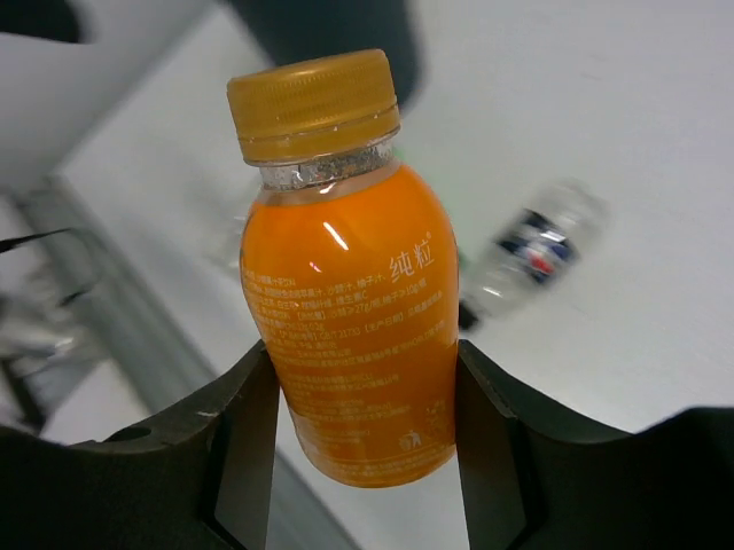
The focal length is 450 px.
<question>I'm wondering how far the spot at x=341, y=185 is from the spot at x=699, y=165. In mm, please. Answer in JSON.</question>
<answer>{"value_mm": 425}</answer>
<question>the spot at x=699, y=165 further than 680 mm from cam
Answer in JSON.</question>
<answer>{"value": false}</answer>
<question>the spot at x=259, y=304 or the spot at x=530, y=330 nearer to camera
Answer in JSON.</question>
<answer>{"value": "spot at x=259, y=304"}</answer>
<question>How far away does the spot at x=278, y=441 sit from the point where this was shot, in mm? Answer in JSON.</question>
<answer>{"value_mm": 420}</answer>
